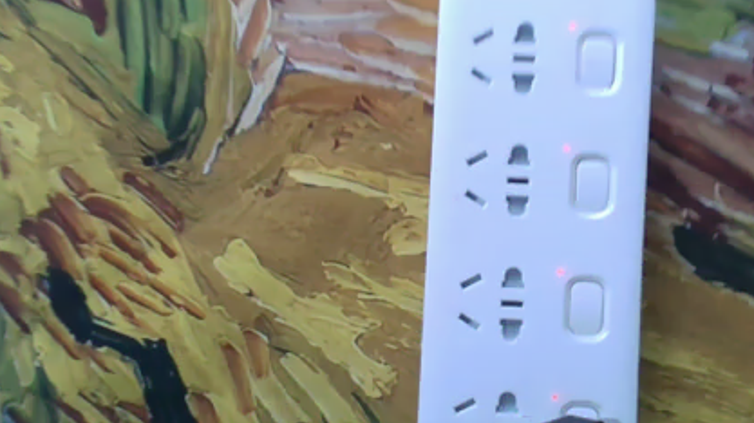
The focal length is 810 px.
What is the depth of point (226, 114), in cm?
30.7
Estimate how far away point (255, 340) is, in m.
0.304
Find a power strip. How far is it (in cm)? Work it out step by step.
Location: (545, 192)
Endpoints: (429, 204), (643, 213)
Apparent size = sqrt((643 - 429)**2 + (213 - 204)**2) = 214 px
Actual size ~ 7.3 cm
Distance from the camera = focal length * actual size / apparent size = 810 * 7.3 / 214 = 27.6 cm
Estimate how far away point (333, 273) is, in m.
0.305
